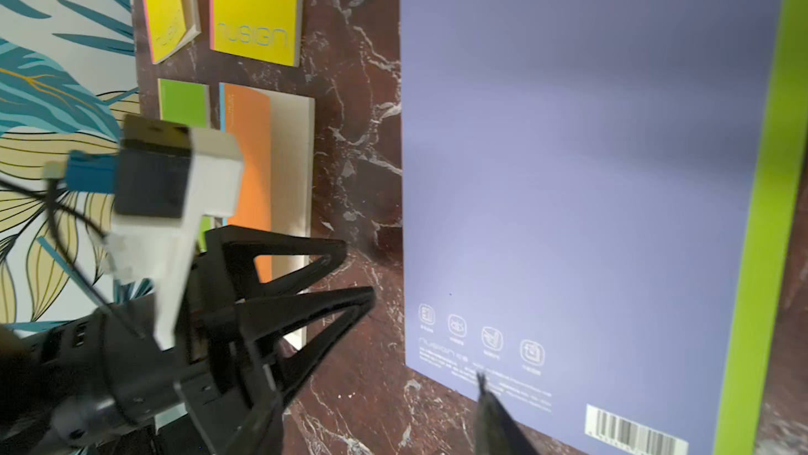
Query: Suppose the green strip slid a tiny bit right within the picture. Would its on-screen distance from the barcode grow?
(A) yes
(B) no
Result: A
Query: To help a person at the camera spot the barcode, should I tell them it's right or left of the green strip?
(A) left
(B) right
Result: A
